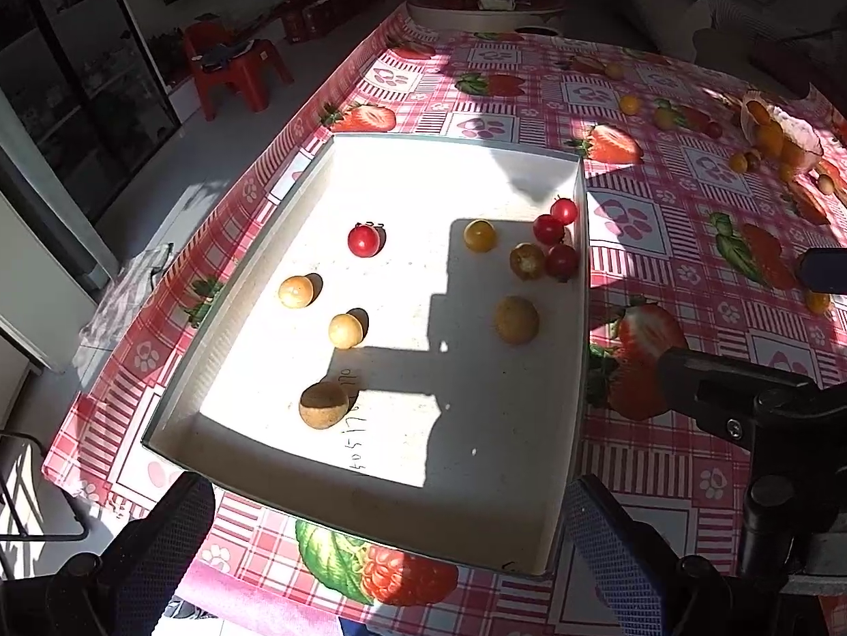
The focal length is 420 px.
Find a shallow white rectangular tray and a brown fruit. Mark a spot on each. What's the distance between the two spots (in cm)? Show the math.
Shallow white rectangular tray: pixel (452, 453), depth ≈ 20.2 cm
Brown fruit: pixel (323, 404), depth ≈ 20.3 cm
Offset in the image plane ≈ 6.8 cm
Depth offset = 20.3 - 20.2 = 0.1 cm
Straight-line distance = √(offset in the image plane² + depth offset²) = √(6.8² + 0.1²) = 6.8 cm
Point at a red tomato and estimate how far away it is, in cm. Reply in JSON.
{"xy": [562, 209], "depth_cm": 26.6}
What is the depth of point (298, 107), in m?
1.701
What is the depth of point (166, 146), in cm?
173.0
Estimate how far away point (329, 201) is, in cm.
31.9
